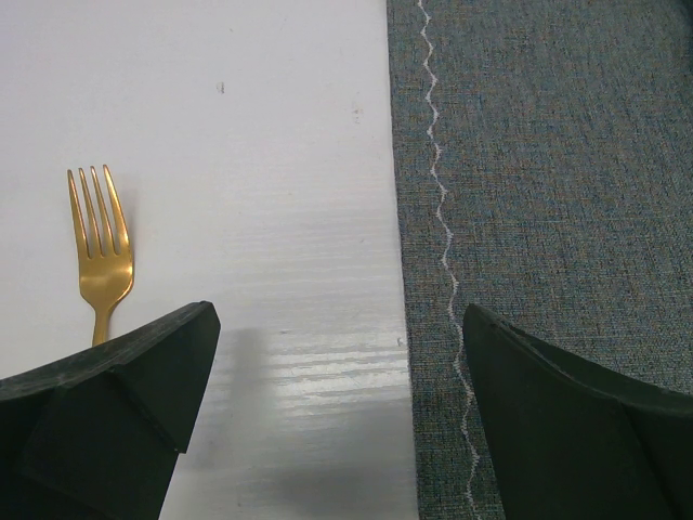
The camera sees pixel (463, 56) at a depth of 23.3 centimeters.
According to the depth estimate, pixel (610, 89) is 22.1 centimeters from the camera.
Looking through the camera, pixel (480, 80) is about 22.7 centimeters away.
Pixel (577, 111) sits 21.7 centimeters from the camera.
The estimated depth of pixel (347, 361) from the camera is 18.1 centimeters.
